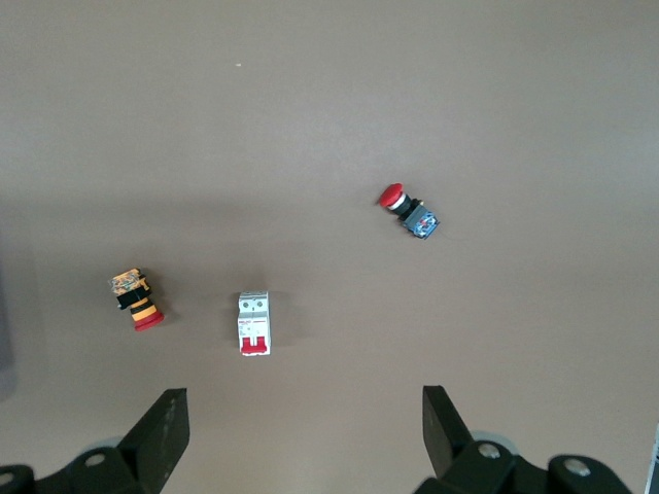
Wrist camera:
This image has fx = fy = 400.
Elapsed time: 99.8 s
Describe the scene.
Three small electrical parts lie spread out on a plain greyish-beige surface: two push-buttons with red caps and a white breaker with a red switch. The black fingers of a gripper reach in from the bottom edge.
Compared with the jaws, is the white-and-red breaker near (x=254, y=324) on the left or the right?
The answer is left.
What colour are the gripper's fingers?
Black.
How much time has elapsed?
99.8 s.
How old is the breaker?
Can't tell from the photo.
